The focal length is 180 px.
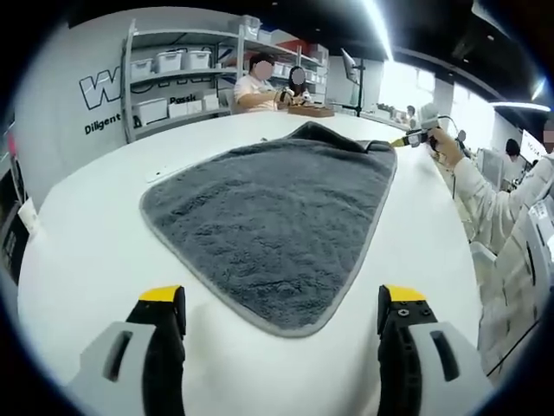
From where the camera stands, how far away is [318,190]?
0.916ft

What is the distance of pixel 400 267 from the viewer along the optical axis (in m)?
0.165

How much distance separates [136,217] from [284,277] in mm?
230

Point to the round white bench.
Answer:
[78, 251]

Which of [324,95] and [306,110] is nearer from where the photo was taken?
[306,110]

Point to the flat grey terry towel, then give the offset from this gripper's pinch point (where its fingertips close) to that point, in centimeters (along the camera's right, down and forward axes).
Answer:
(268, 217), offset (-1.1, -3.9, 9.6)

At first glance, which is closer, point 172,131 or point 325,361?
point 325,361

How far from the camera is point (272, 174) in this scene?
31.6 centimetres

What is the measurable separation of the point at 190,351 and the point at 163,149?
579mm

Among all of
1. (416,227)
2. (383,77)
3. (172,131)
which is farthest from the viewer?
(383,77)

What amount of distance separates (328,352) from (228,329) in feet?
0.254

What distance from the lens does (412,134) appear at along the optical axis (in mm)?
418

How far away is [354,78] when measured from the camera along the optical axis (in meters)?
1.565

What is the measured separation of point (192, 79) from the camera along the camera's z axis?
1.990m

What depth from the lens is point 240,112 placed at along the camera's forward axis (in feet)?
4.516

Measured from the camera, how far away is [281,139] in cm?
46.2

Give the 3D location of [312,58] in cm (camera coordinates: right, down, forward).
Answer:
(77.1, -353.7, 320.5)

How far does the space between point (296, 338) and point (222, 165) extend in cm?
32.0

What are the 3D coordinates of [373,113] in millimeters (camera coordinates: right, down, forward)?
(1807, -1836, 2862)
